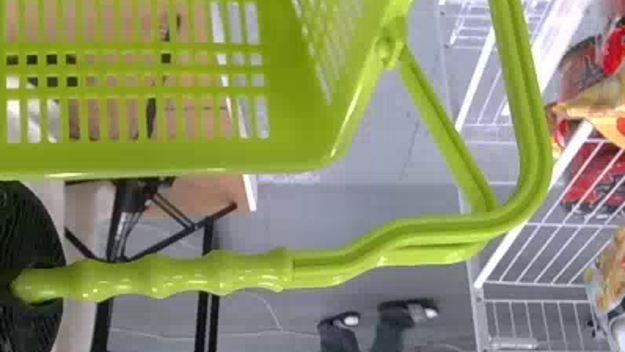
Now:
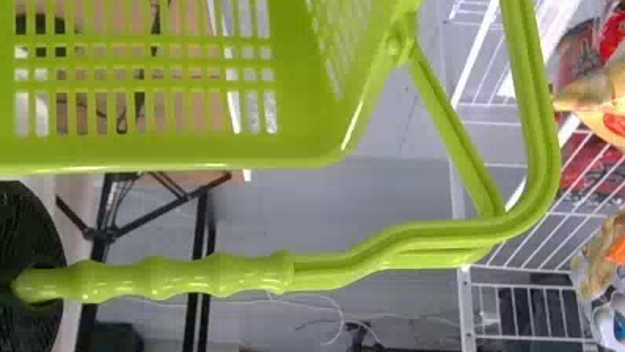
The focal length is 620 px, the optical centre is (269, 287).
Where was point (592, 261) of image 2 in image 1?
[607, 272]
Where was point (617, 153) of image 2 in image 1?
out of view
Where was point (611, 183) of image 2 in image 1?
[620, 195]
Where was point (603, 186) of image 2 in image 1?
[613, 198]
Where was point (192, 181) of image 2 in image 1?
[198, 211]
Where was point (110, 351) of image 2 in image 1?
out of view
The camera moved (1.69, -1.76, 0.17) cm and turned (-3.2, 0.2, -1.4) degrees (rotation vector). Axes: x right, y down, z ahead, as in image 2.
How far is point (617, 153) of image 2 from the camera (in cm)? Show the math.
In image 1: out of view, so can't triangulate
Depth by eye ≈ 69.2 cm
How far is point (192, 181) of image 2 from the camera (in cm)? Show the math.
In image 1: (198, 211)
Lens distortion: small
Corrected for the turn = (198, 211) rotated by (3.2, -0.2, 1.4) degrees = (198, 174)
Parallax in y = 174 - 181 = -7 px, too small to triangulate
Depth by eye ≈ 187.1 cm
